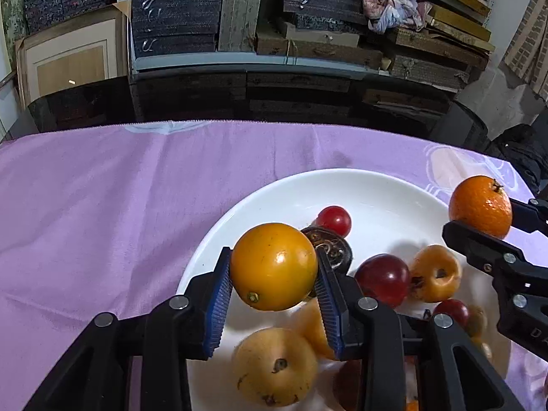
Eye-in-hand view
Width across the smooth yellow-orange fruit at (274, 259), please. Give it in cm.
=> approximately 3.6 cm
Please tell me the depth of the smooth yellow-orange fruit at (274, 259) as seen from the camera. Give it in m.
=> approximately 0.096 m
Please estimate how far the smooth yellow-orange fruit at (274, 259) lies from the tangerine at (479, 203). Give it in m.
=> approximately 0.117 m
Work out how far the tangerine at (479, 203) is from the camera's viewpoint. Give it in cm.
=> approximately 11.1 cm
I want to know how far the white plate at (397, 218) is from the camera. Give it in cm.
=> approximately 21.3 cm
